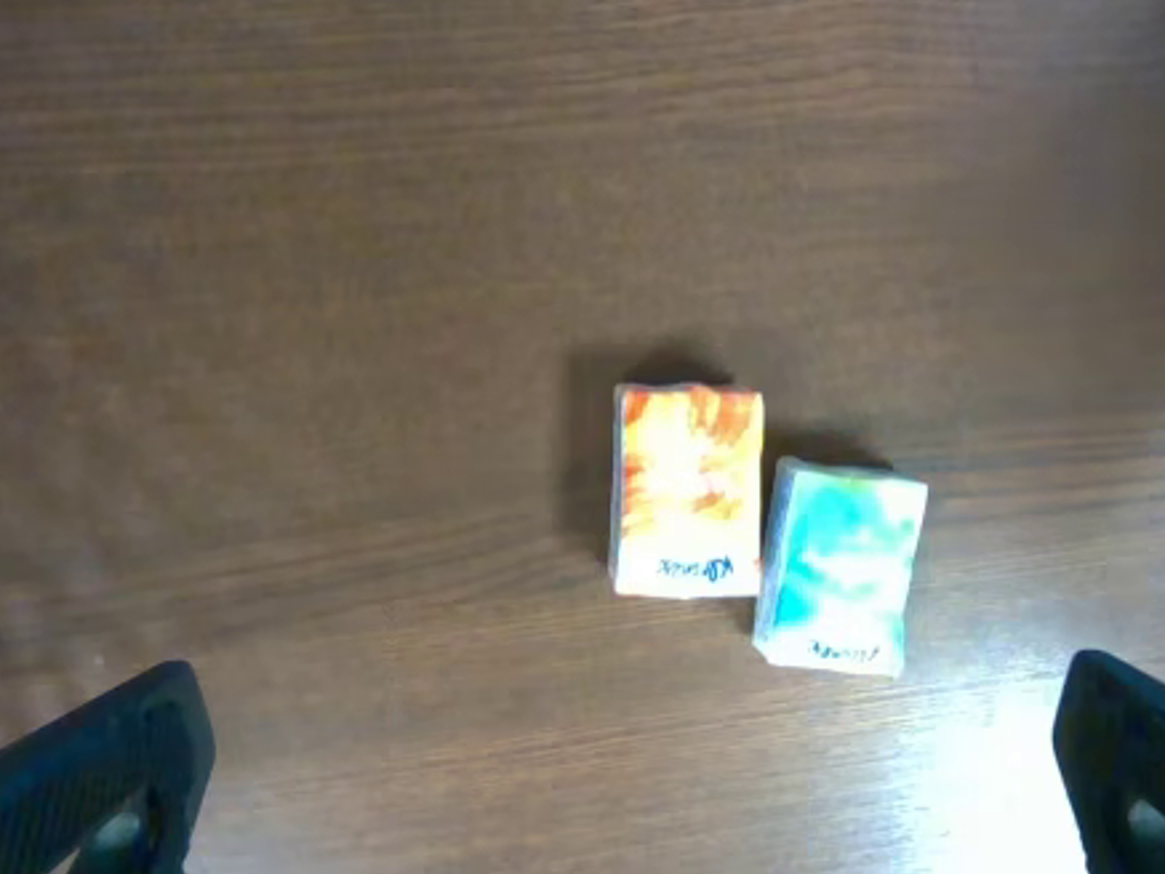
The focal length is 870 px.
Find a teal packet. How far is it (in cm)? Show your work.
Location: (846, 512)
Edges: (826, 666), (853, 471)
Size in pixels = sqrt((853 - 826)^2 + (666 - 471)^2) = 197 px
Real size ≈ 7.3 cm
Depth = focal length * real size / size in pixels = 870 * 7.3 / 197 = 32.2 cm
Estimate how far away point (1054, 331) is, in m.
0.352
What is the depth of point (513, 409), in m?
0.332
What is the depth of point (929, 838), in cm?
35.5
